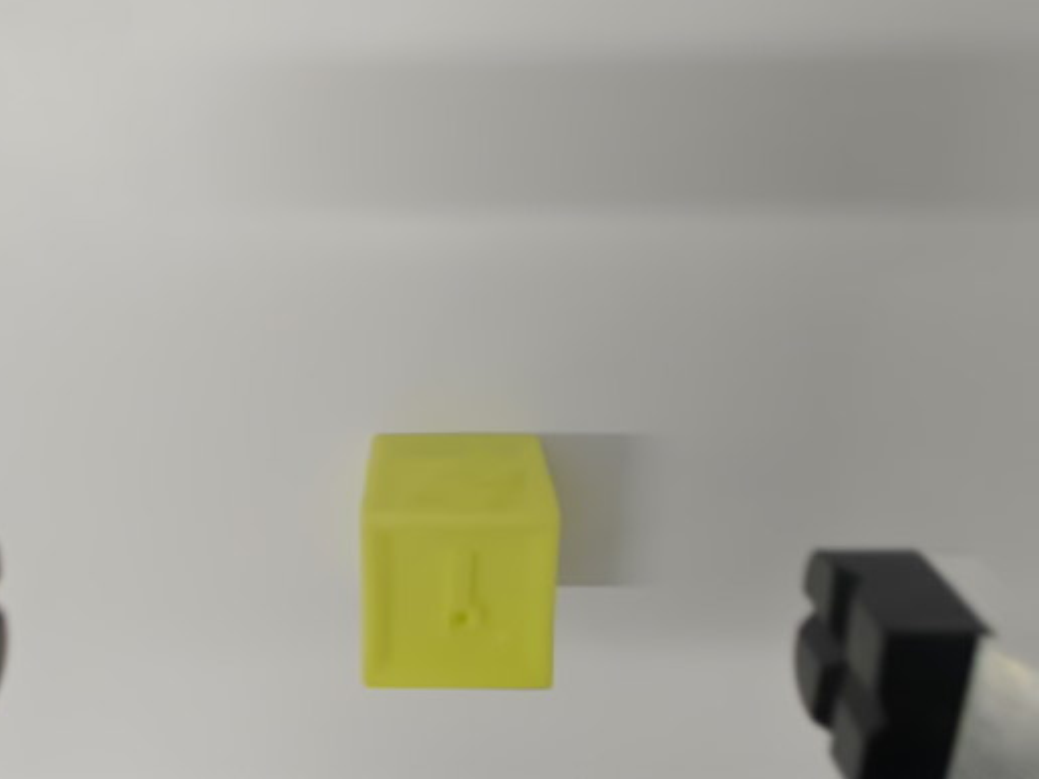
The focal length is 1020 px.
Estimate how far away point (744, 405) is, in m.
0.32
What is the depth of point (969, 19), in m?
0.28
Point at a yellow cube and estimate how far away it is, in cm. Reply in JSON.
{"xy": [460, 508], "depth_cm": 27.7}
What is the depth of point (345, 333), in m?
0.31
